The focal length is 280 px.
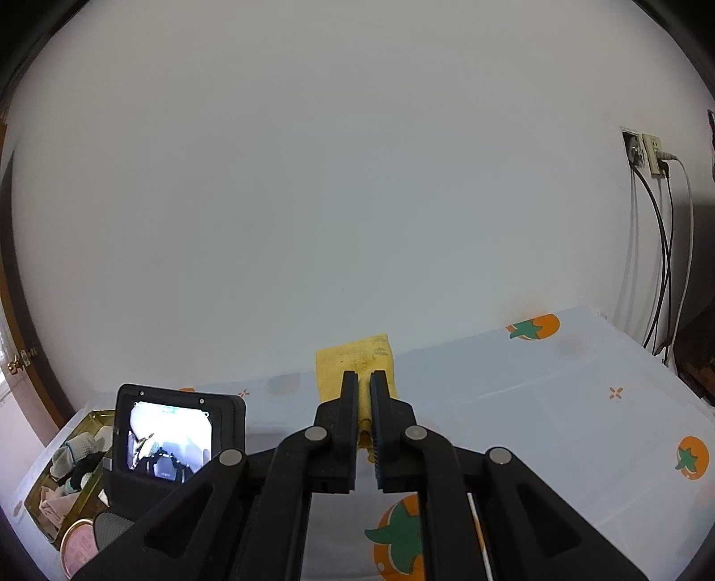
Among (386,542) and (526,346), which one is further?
(526,346)

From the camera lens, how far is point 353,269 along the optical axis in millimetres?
316

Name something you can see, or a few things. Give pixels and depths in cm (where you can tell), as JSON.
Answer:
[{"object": "folded yellow cloth", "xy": [355, 358], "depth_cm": 14.3}, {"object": "wall socket", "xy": [648, 152]}, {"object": "round pink-lidded tin", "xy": [78, 543]}, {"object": "gold tin", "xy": [48, 482]}, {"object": "screen", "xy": [172, 436]}]

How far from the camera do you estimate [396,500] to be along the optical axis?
0.18m

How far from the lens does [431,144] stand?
0.819 ft

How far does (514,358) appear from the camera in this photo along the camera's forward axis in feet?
0.93

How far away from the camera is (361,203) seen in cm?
28.2

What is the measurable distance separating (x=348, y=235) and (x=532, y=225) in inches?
9.05

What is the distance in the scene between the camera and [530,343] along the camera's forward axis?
0.29 meters

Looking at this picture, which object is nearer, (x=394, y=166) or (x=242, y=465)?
(x=242, y=465)

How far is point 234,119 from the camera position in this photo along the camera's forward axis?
9.11 inches

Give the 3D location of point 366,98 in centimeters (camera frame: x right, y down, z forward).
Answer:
(0.6, -22.1, 22.7)

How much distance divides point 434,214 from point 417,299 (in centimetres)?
10.6

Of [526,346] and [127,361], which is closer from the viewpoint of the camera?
[526,346]

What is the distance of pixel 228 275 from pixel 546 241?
16.29 inches

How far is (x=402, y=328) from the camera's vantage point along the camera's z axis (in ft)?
1.15

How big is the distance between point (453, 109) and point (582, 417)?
33.8cm

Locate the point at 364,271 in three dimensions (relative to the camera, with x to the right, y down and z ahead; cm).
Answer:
(0.5, -4.3, 31.7)
